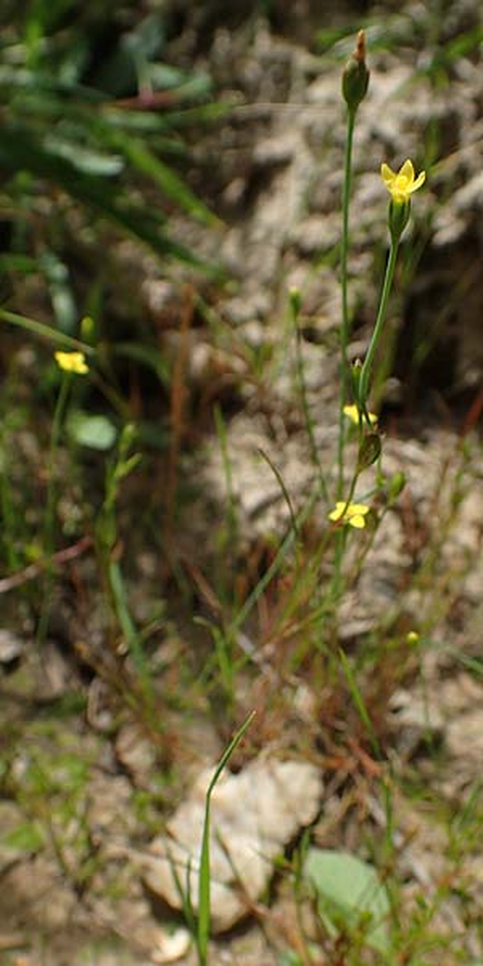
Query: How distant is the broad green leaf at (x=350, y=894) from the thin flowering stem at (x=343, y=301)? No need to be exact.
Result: They're about 4 in apart.
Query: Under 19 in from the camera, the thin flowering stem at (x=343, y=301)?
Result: yes
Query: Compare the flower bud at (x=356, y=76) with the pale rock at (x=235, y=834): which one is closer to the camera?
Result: It's the flower bud.
